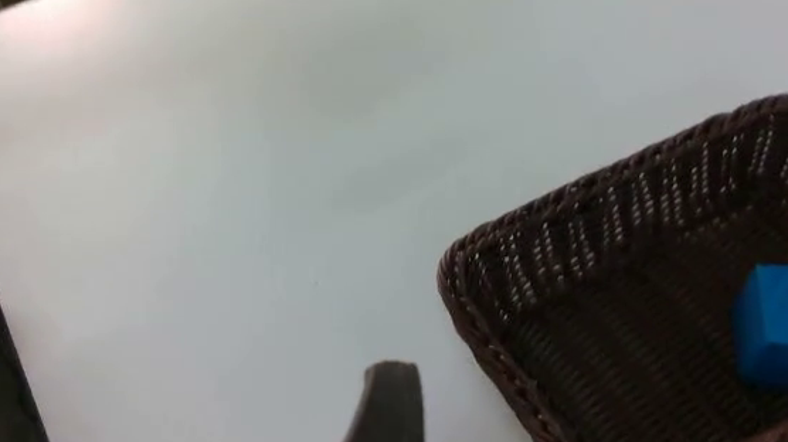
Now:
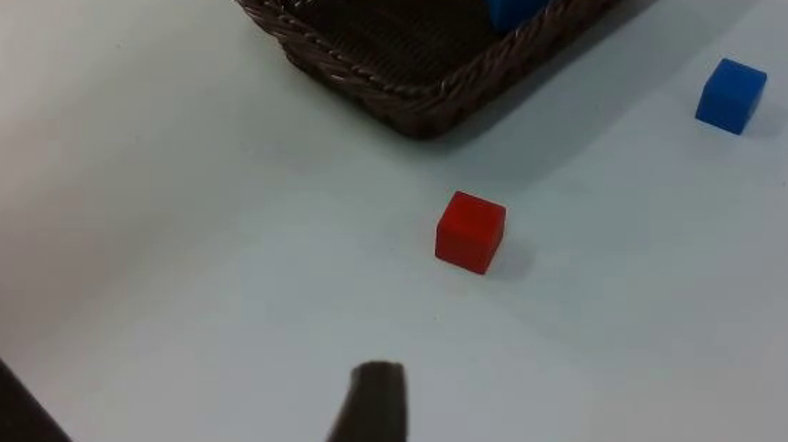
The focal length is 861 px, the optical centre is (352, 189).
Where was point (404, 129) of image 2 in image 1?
out of view
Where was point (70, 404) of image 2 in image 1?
out of view
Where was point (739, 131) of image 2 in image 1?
out of view
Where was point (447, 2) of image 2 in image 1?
[686, 318]
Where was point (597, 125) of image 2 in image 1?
out of view
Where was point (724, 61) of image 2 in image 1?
out of view
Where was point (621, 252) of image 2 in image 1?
out of view
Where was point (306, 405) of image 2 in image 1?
out of view
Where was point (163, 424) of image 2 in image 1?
out of view
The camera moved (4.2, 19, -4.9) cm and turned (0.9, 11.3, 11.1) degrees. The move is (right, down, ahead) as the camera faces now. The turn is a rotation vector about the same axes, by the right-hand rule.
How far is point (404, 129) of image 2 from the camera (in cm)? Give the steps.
Same point in image 1: out of view, so can't triangulate
Estimated depth ~ 52.4 cm
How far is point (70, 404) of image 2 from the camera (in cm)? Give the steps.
Same point in image 1: out of view, so can't triangulate
Estimated depth ~ 43.1 cm
